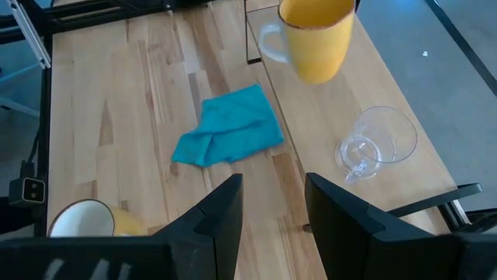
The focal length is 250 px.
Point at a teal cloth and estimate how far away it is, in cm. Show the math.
Position in the image: (238, 131)
Edge pixels: (178, 143), (274, 113)
Size in the image = sqrt((274 - 178)^2 + (143 - 113)^2) = 101 px
Real size: about 21.4 cm
Distance from the camera = focal length * real size / size in the image = 250 * 21.4 / 101 = 53.0 cm
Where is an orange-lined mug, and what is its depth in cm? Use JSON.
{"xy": [320, 55], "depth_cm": 31.6}
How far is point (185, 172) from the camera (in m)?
0.512
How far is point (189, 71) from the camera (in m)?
0.608
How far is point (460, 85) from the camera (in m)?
1.599
